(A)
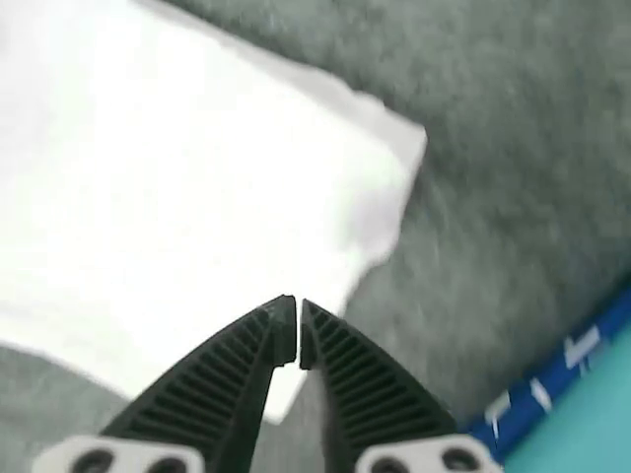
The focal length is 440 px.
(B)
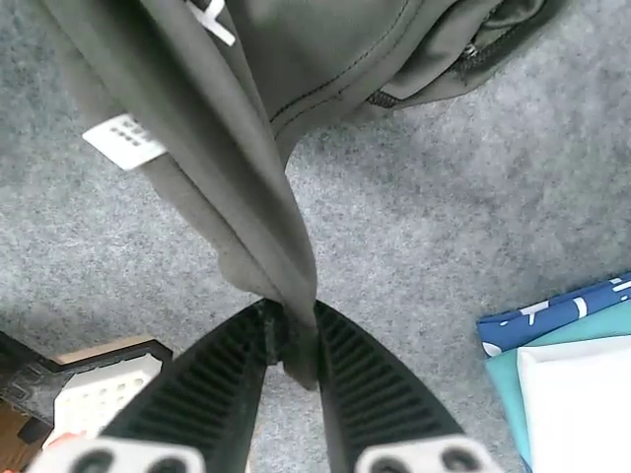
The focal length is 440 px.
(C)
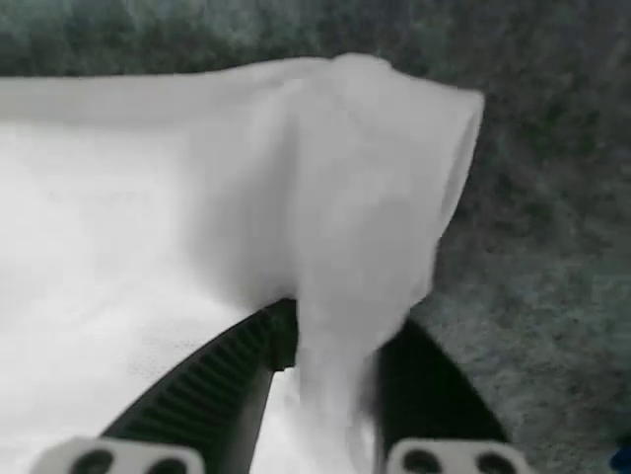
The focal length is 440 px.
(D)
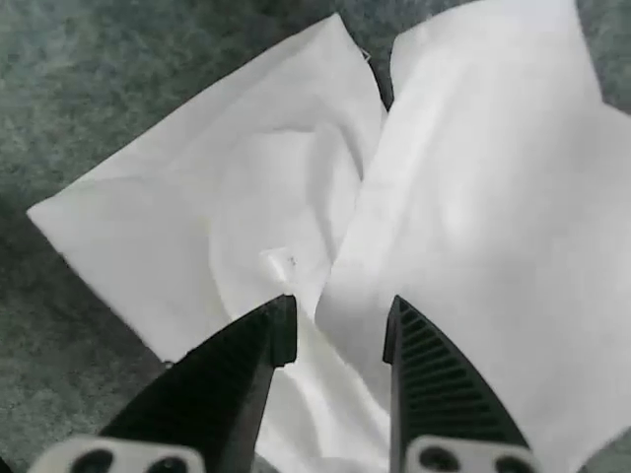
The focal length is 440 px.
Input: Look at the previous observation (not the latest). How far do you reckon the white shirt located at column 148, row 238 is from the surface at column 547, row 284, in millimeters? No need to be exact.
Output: The white shirt located at column 148, row 238 and the surface at column 547, row 284 sit about 105 mm from each other.
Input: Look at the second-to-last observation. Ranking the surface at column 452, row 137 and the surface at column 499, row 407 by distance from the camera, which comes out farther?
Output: Between the surface at column 452, row 137 and the surface at column 499, row 407, the one lying at greater depth is the surface at column 499, row 407.
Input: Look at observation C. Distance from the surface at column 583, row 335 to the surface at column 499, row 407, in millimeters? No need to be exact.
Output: Straight-line distance, the surface at column 499, row 407 to the surface at column 583, row 335: 38 mm.
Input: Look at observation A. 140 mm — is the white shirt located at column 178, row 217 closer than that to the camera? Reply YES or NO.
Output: NO
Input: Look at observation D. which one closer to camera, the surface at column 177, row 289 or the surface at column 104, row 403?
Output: Between the surface at column 177, row 289 and the surface at column 104, row 403, the one closer to the camera is the surface at column 177, row 289.
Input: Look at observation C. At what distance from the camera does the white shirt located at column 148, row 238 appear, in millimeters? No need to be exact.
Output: From the lens, the white shirt located at column 148, row 238 is about 110 mm away.
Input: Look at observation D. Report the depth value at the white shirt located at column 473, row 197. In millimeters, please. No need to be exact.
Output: Relative to the camera, the white shirt located at column 473, row 197 sits at a depth of 176 mm.
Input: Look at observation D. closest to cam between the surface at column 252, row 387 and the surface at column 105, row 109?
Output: Between the surface at column 252, row 387 and the surface at column 105, row 109, the one closer to the camera is the surface at column 252, row 387.
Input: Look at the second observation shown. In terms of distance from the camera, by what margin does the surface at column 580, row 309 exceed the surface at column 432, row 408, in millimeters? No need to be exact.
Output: The range offset of the surface at column 580, row 309 beyond the surface at column 432, row 408 is 140 mm.
